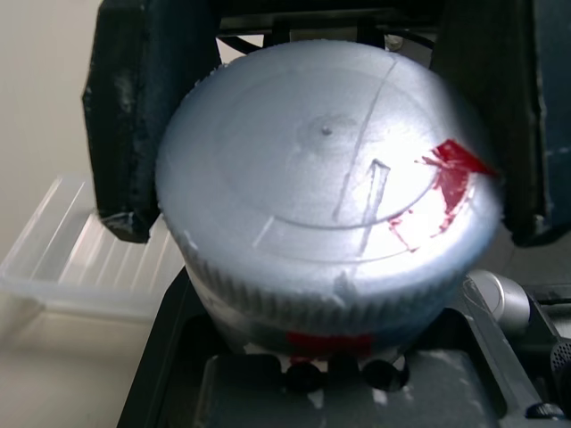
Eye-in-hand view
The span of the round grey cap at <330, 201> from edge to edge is 2in.
